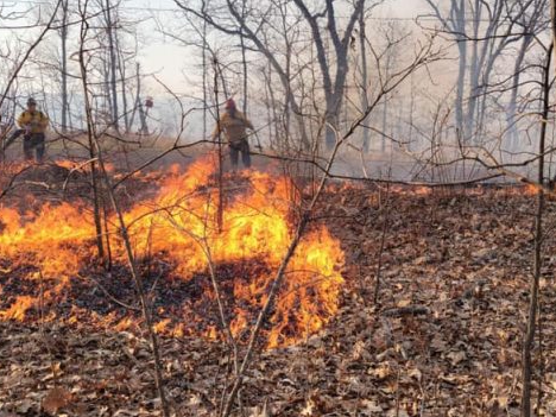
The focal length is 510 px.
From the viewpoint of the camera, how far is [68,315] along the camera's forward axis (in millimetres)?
6936

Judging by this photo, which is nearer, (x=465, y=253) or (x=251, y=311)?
(x=251, y=311)

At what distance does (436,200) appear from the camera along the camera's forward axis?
437 inches

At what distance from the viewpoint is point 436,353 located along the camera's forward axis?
549 centimetres

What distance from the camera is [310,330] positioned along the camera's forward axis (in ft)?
20.8

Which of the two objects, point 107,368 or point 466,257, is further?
point 466,257

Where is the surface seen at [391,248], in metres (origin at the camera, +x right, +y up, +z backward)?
(2.04, -0.73, -8.95)

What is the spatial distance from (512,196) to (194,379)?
8901 millimetres

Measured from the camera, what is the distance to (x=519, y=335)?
559cm

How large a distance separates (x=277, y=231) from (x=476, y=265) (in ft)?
11.7

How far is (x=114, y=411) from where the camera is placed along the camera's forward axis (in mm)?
4586

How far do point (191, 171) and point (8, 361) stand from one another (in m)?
10.9

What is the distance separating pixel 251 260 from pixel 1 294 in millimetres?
3618

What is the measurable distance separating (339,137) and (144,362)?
3.95 m

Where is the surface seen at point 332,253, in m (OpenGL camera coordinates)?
(0.94, -0.78, -8.65)

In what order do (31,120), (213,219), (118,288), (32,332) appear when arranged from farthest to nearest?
(31,120), (213,219), (118,288), (32,332)

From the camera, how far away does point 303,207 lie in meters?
3.10

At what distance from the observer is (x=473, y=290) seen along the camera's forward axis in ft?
22.3

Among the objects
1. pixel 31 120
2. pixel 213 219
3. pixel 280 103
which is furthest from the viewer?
pixel 31 120

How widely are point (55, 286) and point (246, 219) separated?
347cm

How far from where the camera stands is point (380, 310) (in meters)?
6.60

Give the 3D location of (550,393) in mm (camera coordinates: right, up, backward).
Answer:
(2594, -1762, -4516)

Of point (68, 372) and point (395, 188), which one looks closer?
point (68, 372)
